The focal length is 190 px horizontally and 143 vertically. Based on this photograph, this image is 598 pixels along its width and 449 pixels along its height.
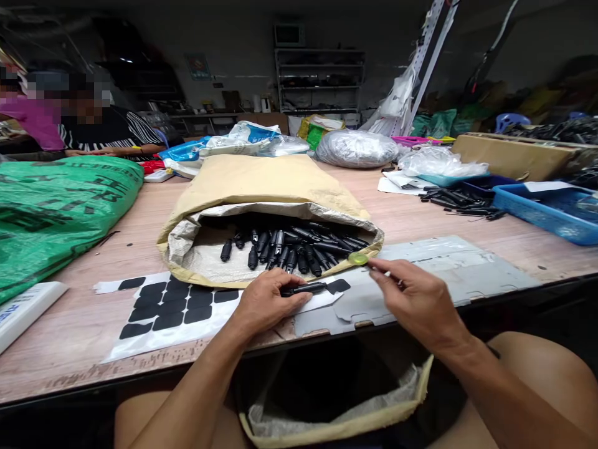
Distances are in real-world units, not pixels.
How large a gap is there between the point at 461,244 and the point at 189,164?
960 millimetres

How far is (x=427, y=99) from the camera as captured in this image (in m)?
3.504

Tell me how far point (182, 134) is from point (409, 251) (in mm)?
4125

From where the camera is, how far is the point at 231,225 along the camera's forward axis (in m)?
0.515

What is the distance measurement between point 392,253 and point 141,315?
470 millimetres

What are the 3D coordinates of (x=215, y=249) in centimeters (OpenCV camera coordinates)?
(-18.4, 7.3, 43.3)

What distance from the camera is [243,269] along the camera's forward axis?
37.5 cm

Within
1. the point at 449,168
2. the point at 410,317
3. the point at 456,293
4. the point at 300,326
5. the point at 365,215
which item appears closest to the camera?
the point at 410,317

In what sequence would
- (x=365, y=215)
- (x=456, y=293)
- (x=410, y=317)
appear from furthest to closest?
1. (x=365, y=215)
2. (x=456, y=293)
3. (x=410, y=317)

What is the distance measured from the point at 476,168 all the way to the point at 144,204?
44.29 inches

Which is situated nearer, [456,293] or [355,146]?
[456,293]

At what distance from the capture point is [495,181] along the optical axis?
2.198 feet

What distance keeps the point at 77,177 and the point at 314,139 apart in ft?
3.634

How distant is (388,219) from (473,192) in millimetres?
378

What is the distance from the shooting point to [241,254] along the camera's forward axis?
1.390 feet

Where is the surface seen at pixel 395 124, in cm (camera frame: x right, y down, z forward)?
(62.0, -85.2, 122.6)

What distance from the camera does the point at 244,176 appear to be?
22.06 inches

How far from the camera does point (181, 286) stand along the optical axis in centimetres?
35.6

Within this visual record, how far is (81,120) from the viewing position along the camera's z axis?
0.967 meters

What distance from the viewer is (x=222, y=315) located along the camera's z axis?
12.02 inches

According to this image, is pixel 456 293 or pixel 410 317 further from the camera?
pixel 456 293

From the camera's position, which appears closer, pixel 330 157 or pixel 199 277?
pixel 199 277

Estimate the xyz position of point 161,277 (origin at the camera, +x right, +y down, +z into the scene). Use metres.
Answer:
(-0.264, 0.134, 0.377)
